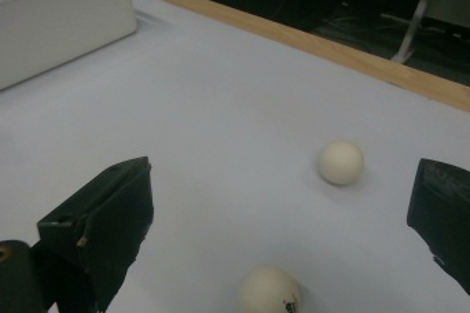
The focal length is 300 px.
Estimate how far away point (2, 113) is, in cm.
33.7
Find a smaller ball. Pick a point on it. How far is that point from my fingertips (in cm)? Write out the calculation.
Where the fingertips would meet: at (273, 173), depth: about 11.2 cm
Smaller ball: at (341, 155), depth: about 25.8 cm
Ahead = object depth - fingertip depth = 25.8 - 11.2 = 14.6 cm
Right of the fingertips: about 7.0 cm
Down from the fingertips: about -0.7 cm
Distance = sqrt(ahead^2 + right^2 + down^2) = sqrt(14.6^2 + 7.0^2 + (-0.7)^2) = 16.2 cm
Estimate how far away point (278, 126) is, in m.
0.333
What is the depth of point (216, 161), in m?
0.297
